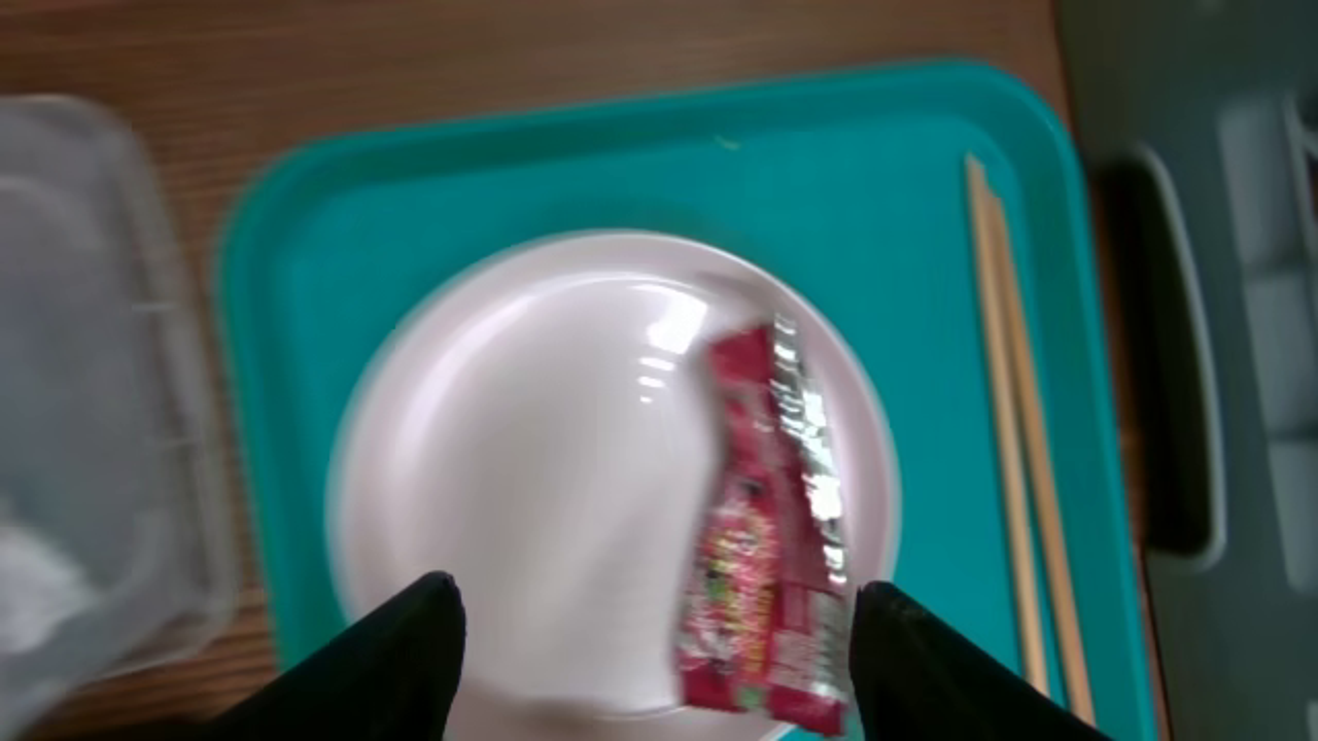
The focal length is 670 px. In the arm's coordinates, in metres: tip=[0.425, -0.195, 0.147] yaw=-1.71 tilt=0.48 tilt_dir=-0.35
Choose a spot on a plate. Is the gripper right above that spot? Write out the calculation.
Plate: pixel (528, 455)
Where the gripper would land: (615, 470)
Offset right in the picture ~ -0.031 m
Offset up in the picture ~ 0.006 m
Picture right, in the arm's axes = (cos(yaw), sin(yaw)) = (cos(-1.71), sin(-1.71)) = (-0.139, -0.990)
Picture up, in the arm's axes = (-sin(yaw), cos(yaw)) = (0.990, -0.139)
Move = offset right * picture right + offset up * picture up = -0.031 * (-0.139, -0.990) + 0.006 * (0.990, -0.139) = (0.010, 0.030) m
New position = tip + move = (0.425, -0.195) + (0.010, 0.030) = (0.435, -0.165) m
Distance to move = sqrt(0.010**2 + 0.030**2) = 0.032 m
Lined up (within 0.02 m)? 0.032 >= 0.02, so no
